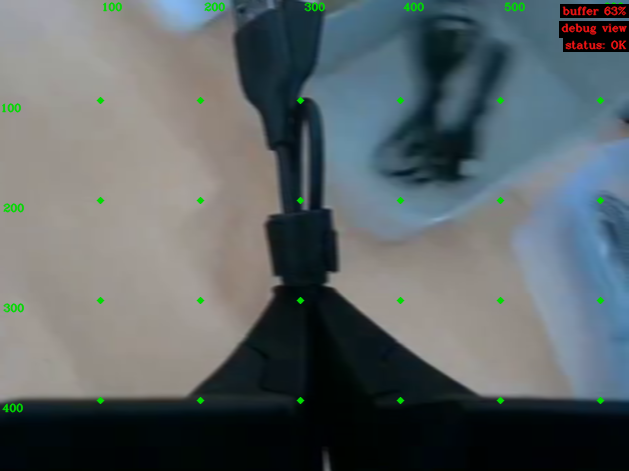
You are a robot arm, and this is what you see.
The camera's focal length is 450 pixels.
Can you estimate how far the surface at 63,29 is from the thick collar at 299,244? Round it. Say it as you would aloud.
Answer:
Thirty-one centimetres.
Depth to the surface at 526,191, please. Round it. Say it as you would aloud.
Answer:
Thirty-one centimetres.
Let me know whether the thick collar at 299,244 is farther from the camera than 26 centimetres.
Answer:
No.
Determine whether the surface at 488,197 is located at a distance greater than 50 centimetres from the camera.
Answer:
No.
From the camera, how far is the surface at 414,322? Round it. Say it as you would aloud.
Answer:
Twenty-eight centimetres.
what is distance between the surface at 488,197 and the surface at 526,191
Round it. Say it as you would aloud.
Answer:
Three centimetres.
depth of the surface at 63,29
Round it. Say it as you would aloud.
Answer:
Thirty-one centimetres.
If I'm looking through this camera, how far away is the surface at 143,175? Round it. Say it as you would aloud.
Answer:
Twenty-nine centimetres.
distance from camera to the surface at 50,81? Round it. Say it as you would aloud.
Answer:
Thirty centimetres.
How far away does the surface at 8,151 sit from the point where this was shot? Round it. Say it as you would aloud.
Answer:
Twenty-eight centimetres.
